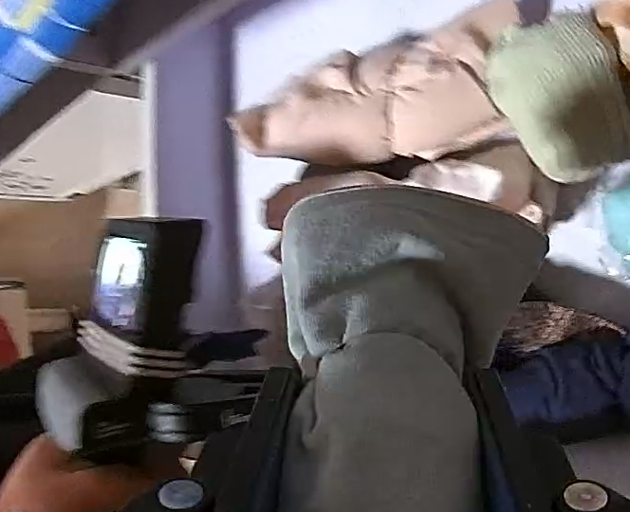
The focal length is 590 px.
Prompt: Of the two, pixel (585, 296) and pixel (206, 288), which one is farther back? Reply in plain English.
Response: Pixel (206, 288) is the farther one.

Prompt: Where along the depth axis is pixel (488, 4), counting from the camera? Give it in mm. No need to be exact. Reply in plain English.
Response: That's 278 mm.

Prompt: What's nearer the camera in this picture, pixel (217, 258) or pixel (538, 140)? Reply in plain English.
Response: I'd say pixel (538, 140).

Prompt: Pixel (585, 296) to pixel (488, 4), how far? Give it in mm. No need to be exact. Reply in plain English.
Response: Estimated: 165 mm.

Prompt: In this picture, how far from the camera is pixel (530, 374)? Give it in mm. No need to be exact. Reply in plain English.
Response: Maybe 269 mm.

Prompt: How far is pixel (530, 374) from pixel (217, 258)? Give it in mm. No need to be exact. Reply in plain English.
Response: The distance is about 278 mm.

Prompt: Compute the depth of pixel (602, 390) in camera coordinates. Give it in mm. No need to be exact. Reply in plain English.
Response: The camera is 244 mm from pixel (602, 390).

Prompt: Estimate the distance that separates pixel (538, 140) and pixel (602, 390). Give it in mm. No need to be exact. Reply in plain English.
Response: Approximately 123 mm.

